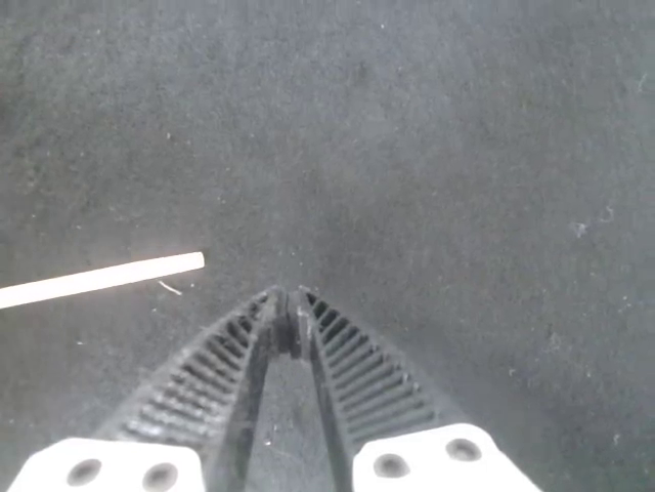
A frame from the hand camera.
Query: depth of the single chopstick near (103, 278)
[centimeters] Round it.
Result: Close to 15 cm.
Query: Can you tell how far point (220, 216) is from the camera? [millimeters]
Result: 154 mm, roughly.
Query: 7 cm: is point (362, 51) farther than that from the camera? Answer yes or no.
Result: yes
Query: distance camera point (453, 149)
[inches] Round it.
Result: Estimated at 6 in.
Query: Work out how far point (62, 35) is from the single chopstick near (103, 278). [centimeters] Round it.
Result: ~8 cm
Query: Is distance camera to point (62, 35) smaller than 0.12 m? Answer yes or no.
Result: no
